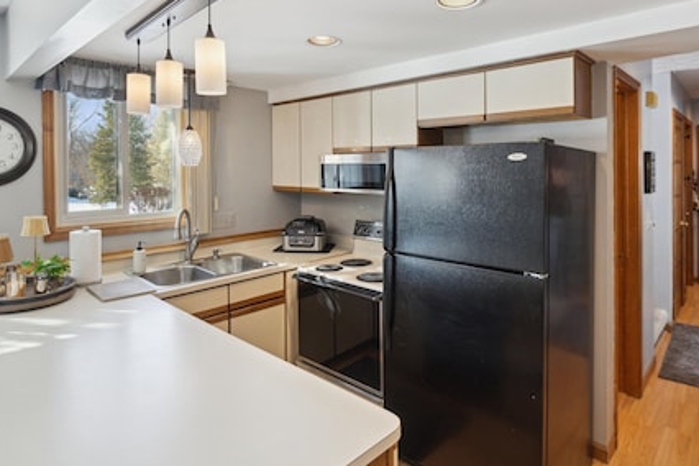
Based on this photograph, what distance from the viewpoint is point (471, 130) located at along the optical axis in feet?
9.38

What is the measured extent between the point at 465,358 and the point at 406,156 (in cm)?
98

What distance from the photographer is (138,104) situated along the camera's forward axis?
1.97 m

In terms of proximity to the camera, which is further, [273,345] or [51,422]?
[273,345]

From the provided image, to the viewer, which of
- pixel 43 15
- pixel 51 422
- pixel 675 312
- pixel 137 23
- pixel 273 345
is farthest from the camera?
pixel 675 312

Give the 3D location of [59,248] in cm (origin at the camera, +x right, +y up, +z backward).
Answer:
(-174, -8, -268)

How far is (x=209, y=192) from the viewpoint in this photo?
3276 millimetres

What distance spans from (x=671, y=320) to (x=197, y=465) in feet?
15.9

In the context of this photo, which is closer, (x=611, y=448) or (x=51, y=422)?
(x=51, y=422)

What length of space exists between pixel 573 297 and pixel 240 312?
180 cm

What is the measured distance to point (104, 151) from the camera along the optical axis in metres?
2.86

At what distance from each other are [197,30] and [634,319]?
124 inches

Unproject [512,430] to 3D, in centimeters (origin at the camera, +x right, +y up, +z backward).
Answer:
(68, -82, -205)

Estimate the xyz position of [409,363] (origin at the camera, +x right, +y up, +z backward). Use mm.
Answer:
(291, -637, -2375)

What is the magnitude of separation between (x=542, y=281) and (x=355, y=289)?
3.71 ft

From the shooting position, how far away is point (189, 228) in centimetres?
306

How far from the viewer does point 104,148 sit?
285cm

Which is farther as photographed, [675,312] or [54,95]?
[675,312]

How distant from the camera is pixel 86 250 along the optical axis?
93.9 inches

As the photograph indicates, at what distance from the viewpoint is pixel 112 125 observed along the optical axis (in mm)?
2870

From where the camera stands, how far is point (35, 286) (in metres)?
2.14

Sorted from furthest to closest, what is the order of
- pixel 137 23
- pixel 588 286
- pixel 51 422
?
1. pixel 588 286
2. pixel 137 23
3. pixel 51 422

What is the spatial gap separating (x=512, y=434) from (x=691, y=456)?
4.15 feet
